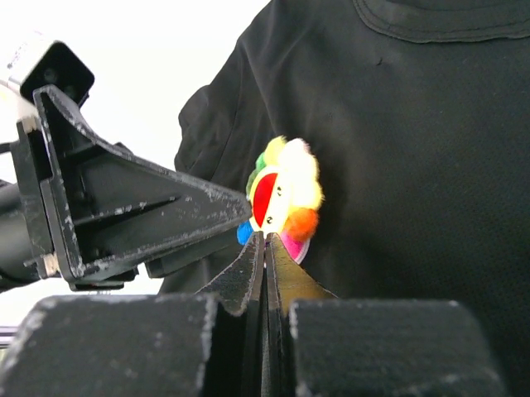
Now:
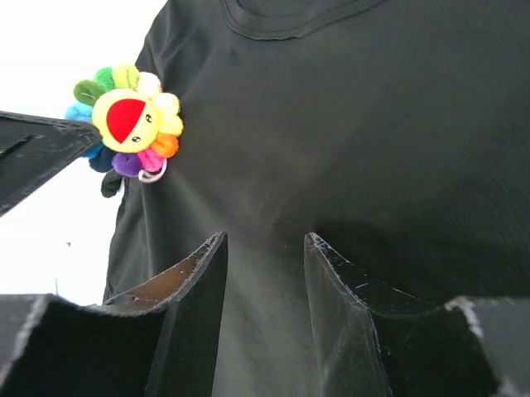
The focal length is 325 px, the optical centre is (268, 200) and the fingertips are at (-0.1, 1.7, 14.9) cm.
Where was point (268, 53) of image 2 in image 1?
[445, 62]
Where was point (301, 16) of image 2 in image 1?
[517, 6]
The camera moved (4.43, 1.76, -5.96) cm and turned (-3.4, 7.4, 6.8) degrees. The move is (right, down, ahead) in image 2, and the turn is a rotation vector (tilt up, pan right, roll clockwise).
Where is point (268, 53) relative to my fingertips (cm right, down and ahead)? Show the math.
In image 1: (445, 62)
Lens distortion: small
Without the rotation = (445, 62) rotated by (3.4, -7.4, -6.8) degrees = (380, 30)
Parallax in x = 380 - 268 = 112 px
Pixels from centre = 380 - 268 = 112 px
Depth = (focal length * move right - pixels from centre * move ahead) / parallax = (325 * 4.43 - 112 * (-5.96)) / 112 = (1439.75 - (-667.52)) / 112 = 2107.27 / 112 = 18.8 cm
Right of the camera = (x - centre x) * depth / focal length = (268 - 268) * 18.8 / 325 = 0.0 cm
Down from the camera = (y - centre y) * depth / focal length = (53 - 200) * 18.8 / 325 = -8.5 cm
From the fingertips = (right, down, depth) - fingertips = (0.0, -8.5, 18.8) - (-0.1, 1.7, 14.9) = (0.1, -10.2, 3.9) cm
Would the fingertips close on that exact spot? no
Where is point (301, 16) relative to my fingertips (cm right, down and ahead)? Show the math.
In image 1: (517, 6)
Lens distortion: small
Without the rotation = (517, 6) rotated by (3.4, -7.4, -6.8) degrees = (440, -29)
Parallax in x = 440 - 301 = 139 px
Pixels from centre = 440 - 268 = 172 px
Depth = (focal length * move right - pixels from centre * move ahead) / parallax = (325 * 4.43 - 172 * (-5.96)) / 139 = (1439.75 - (-1025.12)) / 139 = 2464.87 / 139 = 17.7 cm
Right of the camera = (x - centre x) * depth / focal length = (301 - 268) * 17.7 / 325 = 1.8 cm
Down from the camera = (y - centre y) * depth / focal length = (16 - 200) * 17.7 / 325 = -10.0 cm
From the fingertips = (right, down, depth) - fingertips = (1.8, -10.0, 17.7) - (-0.1, 1.7, 14.9) = (1.9, -11.7, 2.8) cm
Would the fingertips close on that exact spot? no
